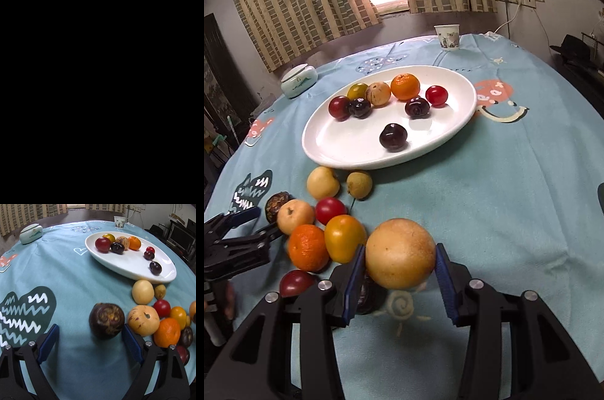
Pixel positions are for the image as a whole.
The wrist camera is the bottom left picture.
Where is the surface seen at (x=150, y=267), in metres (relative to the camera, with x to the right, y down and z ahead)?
(0.125, -0.078, 0.181)

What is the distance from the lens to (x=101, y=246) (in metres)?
0.189

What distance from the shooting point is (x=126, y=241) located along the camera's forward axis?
0.205 m

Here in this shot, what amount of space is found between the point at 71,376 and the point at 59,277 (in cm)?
16.5

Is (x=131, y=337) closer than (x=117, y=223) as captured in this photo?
Yes

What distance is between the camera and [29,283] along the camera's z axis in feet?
0.496

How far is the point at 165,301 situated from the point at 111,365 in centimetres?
12.1

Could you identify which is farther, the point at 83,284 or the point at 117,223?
the point at 117,223

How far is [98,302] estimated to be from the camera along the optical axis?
5.45 inches

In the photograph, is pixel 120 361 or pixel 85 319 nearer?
pixel 120 361

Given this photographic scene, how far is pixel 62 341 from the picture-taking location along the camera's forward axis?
102 millimetres

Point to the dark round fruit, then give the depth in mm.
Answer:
[106, 320], 101 mm

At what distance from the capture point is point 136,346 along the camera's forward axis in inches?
2.93

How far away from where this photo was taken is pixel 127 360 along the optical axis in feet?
0.313

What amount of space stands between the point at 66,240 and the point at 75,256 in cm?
13.5

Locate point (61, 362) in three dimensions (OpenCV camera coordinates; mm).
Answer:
(-42, 74, 88)

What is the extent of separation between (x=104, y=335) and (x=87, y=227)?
543mm

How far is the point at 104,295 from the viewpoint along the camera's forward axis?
0.146 meters
